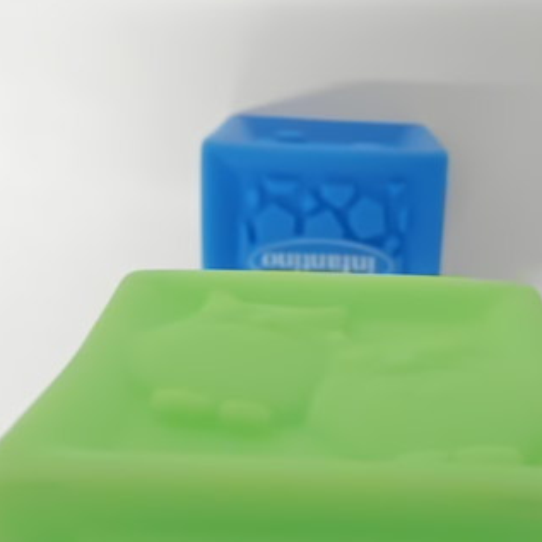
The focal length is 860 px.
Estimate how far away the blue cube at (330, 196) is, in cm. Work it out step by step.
Physical size ≈ 5.3 cm
Edge pixels: (203, 190), (444, 203)
Size in pixels = √((444 − 203)² + (203 − 190)²) = 241 px
Distance from the camera = focal length × physical size ÷ size in pixels = 860 × 5.3 ÷ 241 = 18.9 cm
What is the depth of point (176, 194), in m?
0.242
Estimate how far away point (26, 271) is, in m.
0.249
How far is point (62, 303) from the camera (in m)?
0.251
